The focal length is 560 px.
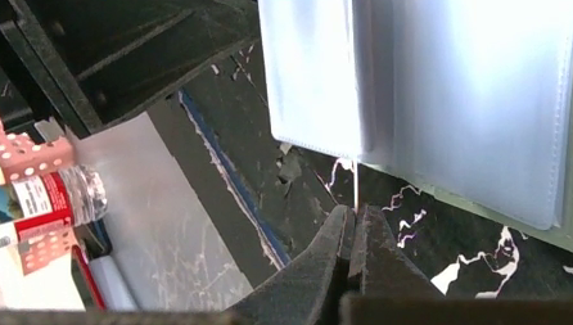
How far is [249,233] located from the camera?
0.325m

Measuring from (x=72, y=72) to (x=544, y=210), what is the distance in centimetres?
16.0

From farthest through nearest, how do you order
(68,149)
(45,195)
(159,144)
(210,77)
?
(68,149)
(45,195)
(159,144)
(210,77)

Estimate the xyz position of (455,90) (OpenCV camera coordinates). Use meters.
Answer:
(0.047, -0.020, 0.150)

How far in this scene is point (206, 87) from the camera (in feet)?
1.104

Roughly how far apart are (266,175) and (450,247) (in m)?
0.131

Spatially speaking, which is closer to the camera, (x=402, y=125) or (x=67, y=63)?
(x=402, y=125)

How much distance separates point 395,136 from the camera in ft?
0.582

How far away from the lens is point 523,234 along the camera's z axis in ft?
0.511

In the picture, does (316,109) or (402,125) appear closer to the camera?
(402,125)

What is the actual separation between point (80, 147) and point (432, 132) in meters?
0.596

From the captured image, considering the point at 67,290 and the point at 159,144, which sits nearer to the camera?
the point at 159,144

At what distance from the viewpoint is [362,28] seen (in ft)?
0.573

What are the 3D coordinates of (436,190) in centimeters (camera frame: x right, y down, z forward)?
(5.0, 0.9, 17.9)

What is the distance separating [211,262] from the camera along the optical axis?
399 millimetres

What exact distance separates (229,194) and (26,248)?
20.84 inches

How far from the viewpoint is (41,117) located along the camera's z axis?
207 mm

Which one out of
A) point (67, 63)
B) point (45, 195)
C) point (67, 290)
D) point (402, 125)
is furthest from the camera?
point (67, 290)

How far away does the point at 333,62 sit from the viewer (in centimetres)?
18.9

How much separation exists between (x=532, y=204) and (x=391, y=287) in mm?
70

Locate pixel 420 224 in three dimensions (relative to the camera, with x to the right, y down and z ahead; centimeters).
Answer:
(4.8, 2.2, 19.5)

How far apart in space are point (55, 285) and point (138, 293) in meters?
0.242

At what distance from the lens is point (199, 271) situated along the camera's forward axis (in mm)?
429
